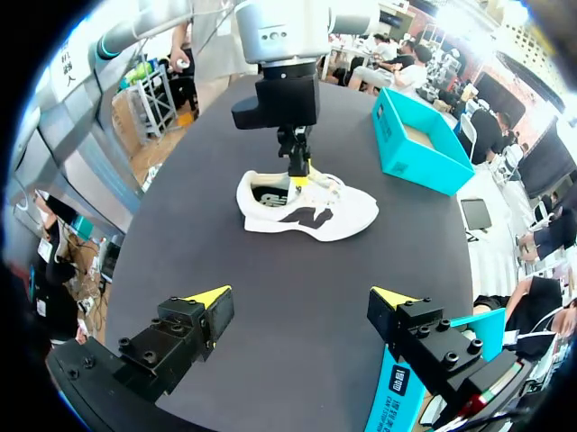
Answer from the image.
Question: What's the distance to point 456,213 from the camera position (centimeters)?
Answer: 48.5 centimeters

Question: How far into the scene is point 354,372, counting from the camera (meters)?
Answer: 0.272 meters

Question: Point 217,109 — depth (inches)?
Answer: 22.5 inches

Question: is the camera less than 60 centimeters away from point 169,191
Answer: yes

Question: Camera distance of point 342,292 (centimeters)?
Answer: 34.6 centimeters

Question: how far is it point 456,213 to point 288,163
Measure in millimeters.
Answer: 574 millimeters

